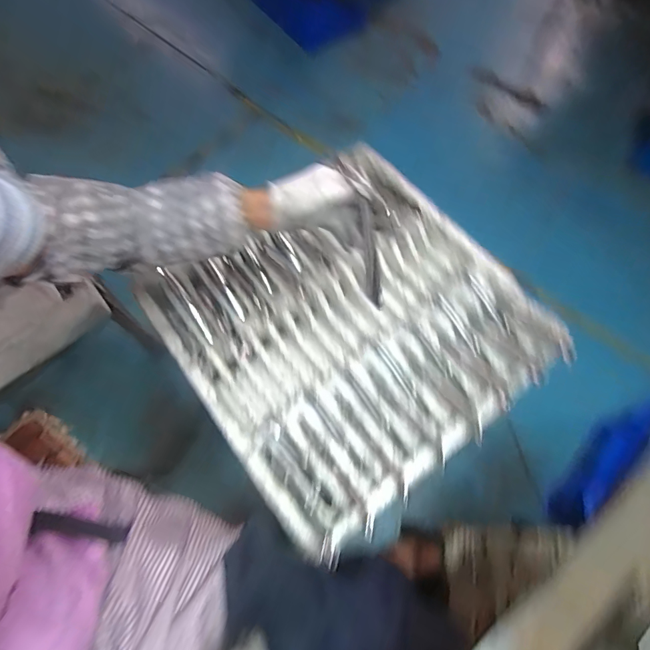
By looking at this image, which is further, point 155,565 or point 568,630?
point 155,565

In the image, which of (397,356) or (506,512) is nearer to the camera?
(397,356)

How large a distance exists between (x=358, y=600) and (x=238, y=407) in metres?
0.328

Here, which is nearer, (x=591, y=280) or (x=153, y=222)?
(x=153, y=222)

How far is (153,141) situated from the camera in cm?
209.7

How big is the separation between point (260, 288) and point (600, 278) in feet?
6.201

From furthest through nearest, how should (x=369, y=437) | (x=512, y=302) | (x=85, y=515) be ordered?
(x=512, y=302) > (x=369, y=437) > (x=85, y=515)

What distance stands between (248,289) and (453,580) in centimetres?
62.1

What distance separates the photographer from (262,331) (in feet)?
2.571

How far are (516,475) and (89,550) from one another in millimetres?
1086

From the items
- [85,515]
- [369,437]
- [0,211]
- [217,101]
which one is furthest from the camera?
[217,101]

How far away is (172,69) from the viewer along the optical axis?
2032mm

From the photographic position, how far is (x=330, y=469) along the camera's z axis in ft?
2.149

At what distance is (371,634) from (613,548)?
0.281 meters

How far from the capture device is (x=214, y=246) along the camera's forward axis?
1.566 ft

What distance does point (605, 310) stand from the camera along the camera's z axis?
2028 millimetres

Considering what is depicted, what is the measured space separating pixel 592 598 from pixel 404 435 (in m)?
0.333

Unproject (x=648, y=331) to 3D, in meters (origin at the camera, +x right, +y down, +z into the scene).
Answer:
(1.466, 0.031, 1.941)

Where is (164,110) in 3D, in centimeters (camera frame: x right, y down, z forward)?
(-79.5, -105.9, 209.2)

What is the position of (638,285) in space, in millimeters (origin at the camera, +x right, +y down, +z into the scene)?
(1413, -177, 1926)

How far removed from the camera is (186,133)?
2071 millimetres

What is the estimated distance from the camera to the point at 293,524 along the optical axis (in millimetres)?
602

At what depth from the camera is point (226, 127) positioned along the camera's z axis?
1990 mm
